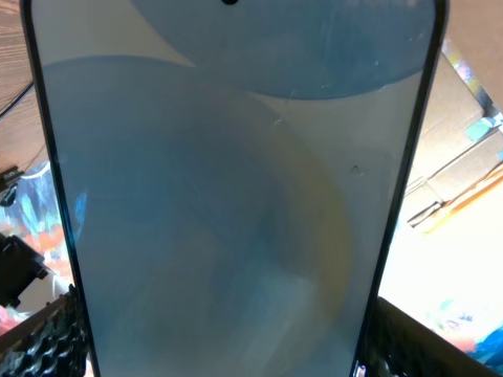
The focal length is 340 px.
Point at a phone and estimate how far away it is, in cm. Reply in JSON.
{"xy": [233, 108], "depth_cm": 6.8}
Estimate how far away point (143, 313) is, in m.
0.086
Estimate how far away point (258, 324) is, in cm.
8.6
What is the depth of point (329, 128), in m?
0.068
